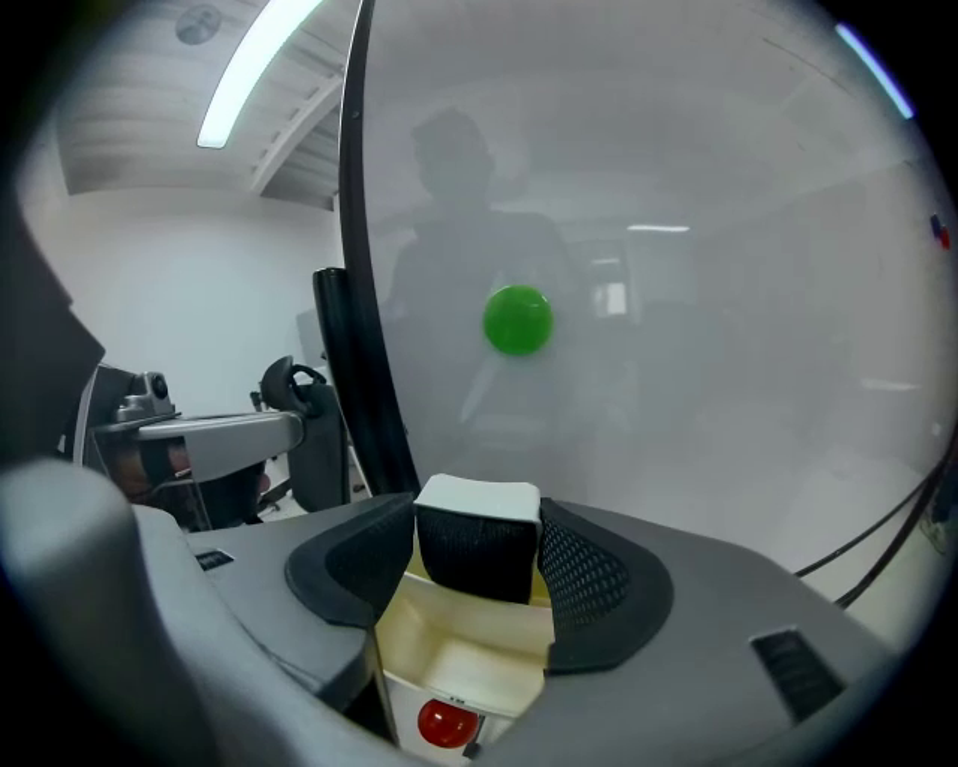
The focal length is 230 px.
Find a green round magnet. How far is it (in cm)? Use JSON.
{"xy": [517, 319], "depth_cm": 9.9}
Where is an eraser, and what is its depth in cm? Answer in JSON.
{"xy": [478, 528], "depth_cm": 8.0}
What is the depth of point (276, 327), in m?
1.710
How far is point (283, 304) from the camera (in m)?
1.761
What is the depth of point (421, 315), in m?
0.113
